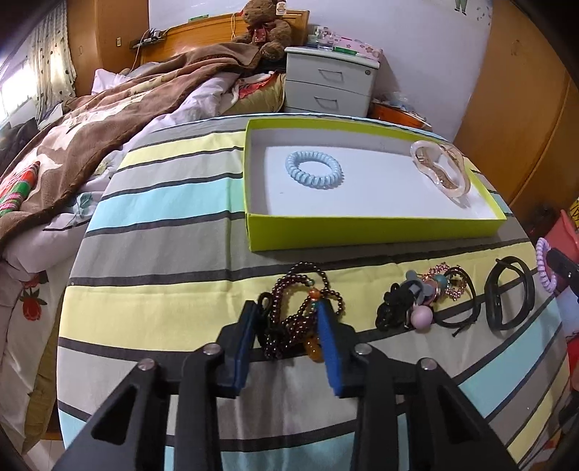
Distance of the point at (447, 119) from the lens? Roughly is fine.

About 94 cm.

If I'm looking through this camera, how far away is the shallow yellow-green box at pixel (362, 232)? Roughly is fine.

About 14 cm.

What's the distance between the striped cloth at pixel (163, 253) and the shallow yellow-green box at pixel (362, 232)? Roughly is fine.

About 14 cm.

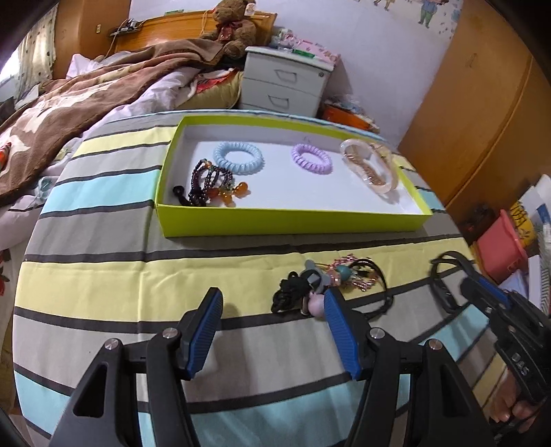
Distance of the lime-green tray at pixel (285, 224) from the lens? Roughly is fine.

About 16 cm.

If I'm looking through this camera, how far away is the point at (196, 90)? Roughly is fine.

About 64 cm.

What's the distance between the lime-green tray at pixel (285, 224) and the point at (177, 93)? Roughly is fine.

About 70 cm.

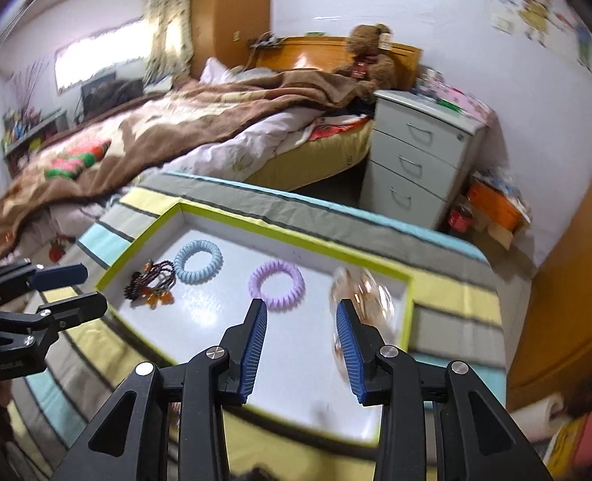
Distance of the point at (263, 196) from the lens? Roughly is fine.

About 33 cm.

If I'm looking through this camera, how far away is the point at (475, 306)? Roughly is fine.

About 21 cm.

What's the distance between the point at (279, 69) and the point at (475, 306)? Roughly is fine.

About 203 cm.

